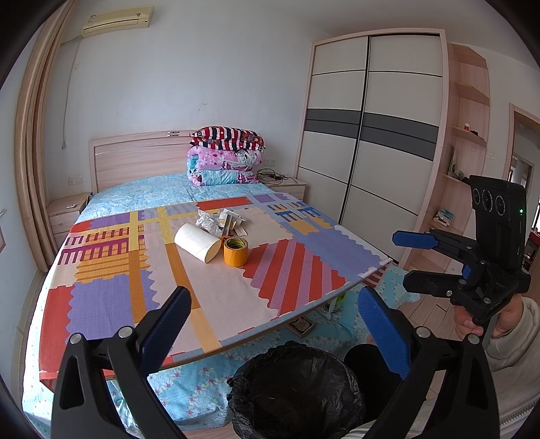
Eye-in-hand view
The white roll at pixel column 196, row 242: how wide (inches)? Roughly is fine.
Around 2 inches across.
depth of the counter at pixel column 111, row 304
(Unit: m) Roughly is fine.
The depth is 0.24 meters.
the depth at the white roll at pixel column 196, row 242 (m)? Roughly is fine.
Roughly 0.39 meters from the viewpoint.
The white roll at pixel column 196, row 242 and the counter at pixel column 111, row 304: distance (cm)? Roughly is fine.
Close to 21 centimeters.
